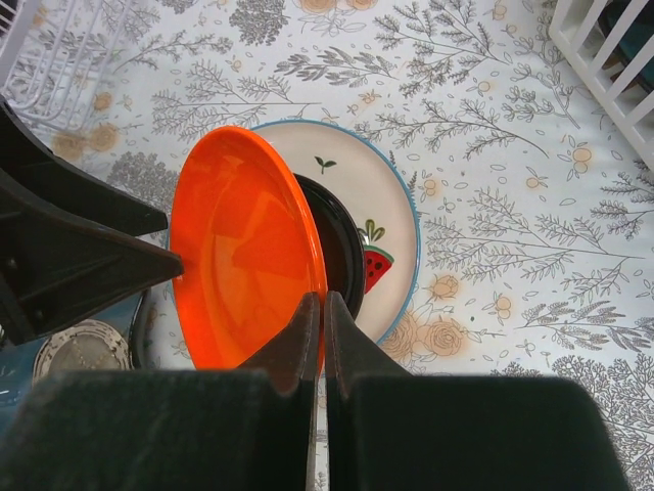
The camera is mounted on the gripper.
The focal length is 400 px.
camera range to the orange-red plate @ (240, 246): 8.4 inches
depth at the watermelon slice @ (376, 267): 12.1 inches
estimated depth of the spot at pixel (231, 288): 8.9 inches
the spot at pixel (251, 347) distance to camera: 8.4 inches
